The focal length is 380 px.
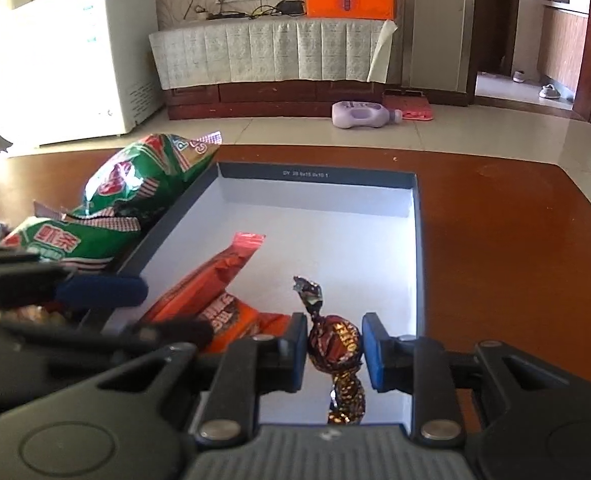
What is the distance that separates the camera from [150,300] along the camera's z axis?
0.228m

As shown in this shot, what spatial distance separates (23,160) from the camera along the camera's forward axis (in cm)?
50.0

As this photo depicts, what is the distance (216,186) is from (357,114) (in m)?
1.408

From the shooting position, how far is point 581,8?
178.9 cm

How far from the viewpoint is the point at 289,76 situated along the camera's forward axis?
168.0 cm

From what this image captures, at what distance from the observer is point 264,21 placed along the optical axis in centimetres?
154.2

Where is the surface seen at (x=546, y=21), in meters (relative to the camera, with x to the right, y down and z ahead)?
(2.143, -1.926, 2.310)

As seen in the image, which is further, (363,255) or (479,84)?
(479,84)

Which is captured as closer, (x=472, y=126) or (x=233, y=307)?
(x=233, y=307)

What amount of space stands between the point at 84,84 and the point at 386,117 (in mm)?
1535

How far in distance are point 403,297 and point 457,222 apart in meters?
0.106

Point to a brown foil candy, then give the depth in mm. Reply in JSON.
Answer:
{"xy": [334, 341], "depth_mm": 116}

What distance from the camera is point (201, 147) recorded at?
0.330 meters

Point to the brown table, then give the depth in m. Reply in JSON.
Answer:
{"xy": [528, 248], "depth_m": 0.257}

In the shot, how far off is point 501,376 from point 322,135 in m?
1.607

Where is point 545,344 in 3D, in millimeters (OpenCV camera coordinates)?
(150, 66, 185)

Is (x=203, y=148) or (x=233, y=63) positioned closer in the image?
(x=203, y=148)

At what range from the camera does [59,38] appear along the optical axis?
1432mm

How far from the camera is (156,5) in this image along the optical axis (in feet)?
6.096
